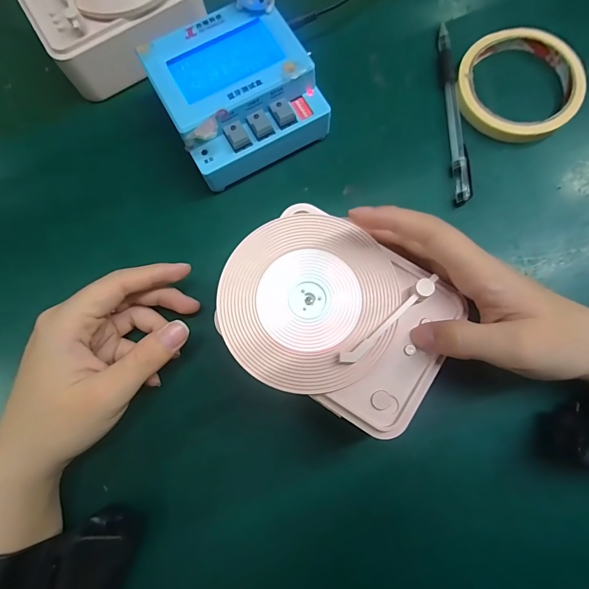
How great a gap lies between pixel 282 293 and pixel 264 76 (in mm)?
148

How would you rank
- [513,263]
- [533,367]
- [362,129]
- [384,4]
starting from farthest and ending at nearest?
1. [384,4]
2. [362,129]
3. [513,263]
4. [533,367]

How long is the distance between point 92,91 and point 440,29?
0.950 ft

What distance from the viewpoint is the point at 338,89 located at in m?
0.28

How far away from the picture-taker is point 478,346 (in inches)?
6.34

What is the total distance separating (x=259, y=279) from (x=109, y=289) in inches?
3.33

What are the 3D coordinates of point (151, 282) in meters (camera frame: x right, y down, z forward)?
(-0.086, -0.006, 0.213)

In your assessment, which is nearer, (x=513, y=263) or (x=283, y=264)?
(x=283, y=264)

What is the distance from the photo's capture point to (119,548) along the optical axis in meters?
0.19

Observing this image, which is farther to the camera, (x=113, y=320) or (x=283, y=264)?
(x=113, y=320)

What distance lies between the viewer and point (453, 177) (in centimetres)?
25.3

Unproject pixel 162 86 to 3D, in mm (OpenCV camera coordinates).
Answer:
(-87, -137, 236)

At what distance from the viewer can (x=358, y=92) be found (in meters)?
0.28

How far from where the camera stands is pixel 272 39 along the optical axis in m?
0.24

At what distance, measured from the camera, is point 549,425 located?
0.661 feet

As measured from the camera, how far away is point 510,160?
0.26 meters

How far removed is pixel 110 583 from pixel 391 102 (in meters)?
0.36

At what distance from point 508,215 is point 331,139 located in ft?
0.47

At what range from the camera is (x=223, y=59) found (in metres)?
0.24

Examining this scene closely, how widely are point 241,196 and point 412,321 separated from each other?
0.16 meters

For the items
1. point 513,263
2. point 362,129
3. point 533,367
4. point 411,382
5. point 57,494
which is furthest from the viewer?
point 362,129

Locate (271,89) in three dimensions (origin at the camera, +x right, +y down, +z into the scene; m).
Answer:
(-0.015, -0.135, 0.233)

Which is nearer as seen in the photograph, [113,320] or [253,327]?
[253,327]
